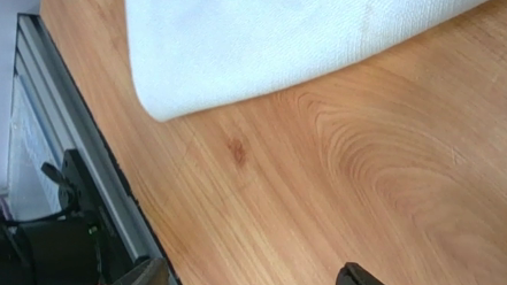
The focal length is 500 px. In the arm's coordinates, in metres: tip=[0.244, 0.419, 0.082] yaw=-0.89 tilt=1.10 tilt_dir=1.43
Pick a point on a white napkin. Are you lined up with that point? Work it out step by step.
White napkin: pixel (259, 13)
Going straight down, the gripper lands at: (391, 239)
Offset right in the picture ≈ -0.072 m
Offset up in the picture ≈ 0.093 m
Picture right, in the arm's axes = (cos(yaw), sin(yaw)) = (cos(-0.89), sin(-0.89)) = (0.629, -0.777)
Picture up, in the arm's axes = (-sin(yaw), cos(yaw)) = (0.777, 0.629)
Move = offset right · picture right + offset up · picture up = -0.072 · (0.629, -0.777) + 0.093 · (0.777, 0.629) = (0.027, 0.114) m
Goal = tip + move = (0.244, 0.419) + (0.027, 0.114) = (0.271, 0.533) m
Length of the move = √(0.027² + 0.114²) = 0.117 m
Lined up (within 0.02 m)? 0.117 ≥ 0.02, so no
